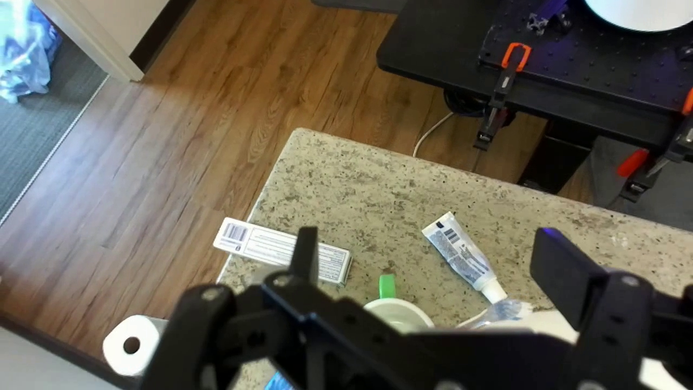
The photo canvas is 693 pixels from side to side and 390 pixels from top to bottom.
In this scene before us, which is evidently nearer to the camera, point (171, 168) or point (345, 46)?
point (171, 168)

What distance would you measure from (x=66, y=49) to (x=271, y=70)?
3.339ft

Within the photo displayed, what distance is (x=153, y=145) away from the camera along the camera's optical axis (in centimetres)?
155.3

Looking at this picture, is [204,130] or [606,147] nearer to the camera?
[606,147]

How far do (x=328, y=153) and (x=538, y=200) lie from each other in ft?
0.776

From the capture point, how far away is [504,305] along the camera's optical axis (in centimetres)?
23.3

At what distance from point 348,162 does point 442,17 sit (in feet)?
0.977

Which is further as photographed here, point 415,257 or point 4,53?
point 4,53

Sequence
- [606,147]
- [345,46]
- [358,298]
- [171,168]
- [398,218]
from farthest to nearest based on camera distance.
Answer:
[345,46] > [171,168] > [606,147] > [398,218] > [358,298]

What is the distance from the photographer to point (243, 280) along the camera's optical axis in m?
0.423

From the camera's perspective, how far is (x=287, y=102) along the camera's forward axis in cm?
155.1

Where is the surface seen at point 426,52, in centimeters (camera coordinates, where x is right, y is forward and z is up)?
(11.1, 57.3, 20.6)

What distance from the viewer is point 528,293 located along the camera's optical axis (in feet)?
1.259

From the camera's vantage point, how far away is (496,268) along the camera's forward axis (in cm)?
39.7

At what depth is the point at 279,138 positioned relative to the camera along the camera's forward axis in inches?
58.57

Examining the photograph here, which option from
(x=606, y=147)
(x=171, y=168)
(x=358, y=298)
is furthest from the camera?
(x=171, y=168)

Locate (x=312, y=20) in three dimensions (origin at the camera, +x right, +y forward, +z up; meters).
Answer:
(-0.161, 1.708, 0.754)

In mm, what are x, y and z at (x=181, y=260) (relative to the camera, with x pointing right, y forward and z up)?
(-571, 1353, -219)

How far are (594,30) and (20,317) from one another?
177.2 cm

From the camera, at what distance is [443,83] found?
0.552 m

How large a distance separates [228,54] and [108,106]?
54.4 cm

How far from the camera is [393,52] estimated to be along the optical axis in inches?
22.88

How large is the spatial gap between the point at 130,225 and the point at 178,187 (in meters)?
0.210
